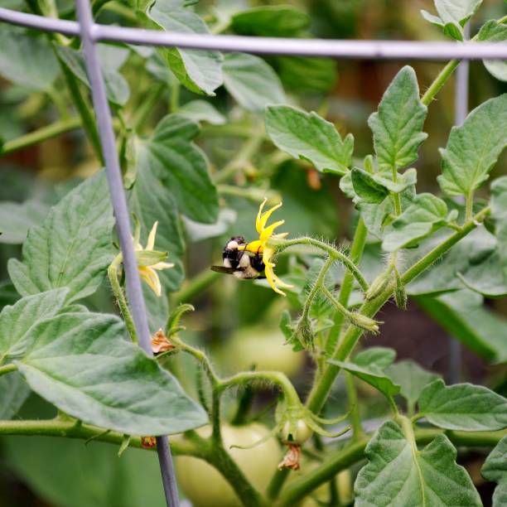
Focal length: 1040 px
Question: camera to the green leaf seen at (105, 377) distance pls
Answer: 26.0 cm

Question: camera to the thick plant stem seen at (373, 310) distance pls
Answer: 29.2 cm

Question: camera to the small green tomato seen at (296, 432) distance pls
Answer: 29.6 cm

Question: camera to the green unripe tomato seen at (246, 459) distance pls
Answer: 36.8 cm

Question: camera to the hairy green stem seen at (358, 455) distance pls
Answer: 31.8 cm

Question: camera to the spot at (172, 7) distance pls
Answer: 31.3 cm

